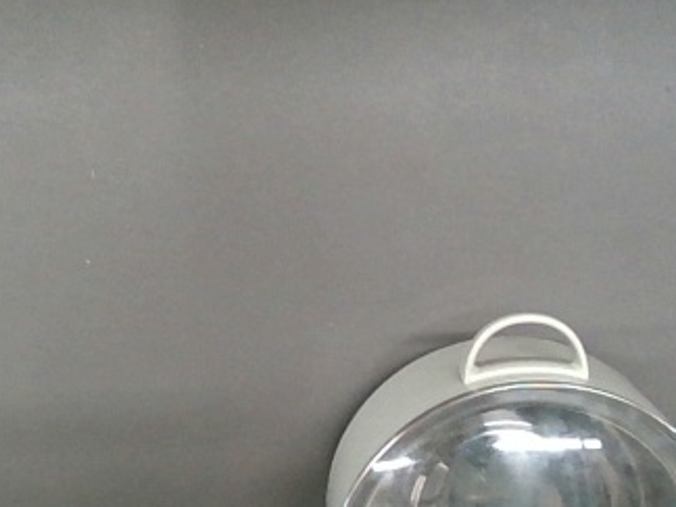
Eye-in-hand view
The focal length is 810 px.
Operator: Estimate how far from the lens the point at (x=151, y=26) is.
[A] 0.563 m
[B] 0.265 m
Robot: A
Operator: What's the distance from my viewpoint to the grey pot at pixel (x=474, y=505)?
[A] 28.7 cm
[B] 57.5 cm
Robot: B
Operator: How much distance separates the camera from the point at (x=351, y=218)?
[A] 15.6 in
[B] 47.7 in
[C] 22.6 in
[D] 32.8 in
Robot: C
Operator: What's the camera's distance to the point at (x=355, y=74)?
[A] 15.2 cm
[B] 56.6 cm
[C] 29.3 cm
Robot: B
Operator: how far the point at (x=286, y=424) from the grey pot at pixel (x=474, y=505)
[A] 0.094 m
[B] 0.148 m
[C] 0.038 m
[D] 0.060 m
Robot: B
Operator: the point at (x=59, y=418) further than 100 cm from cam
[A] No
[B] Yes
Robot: A
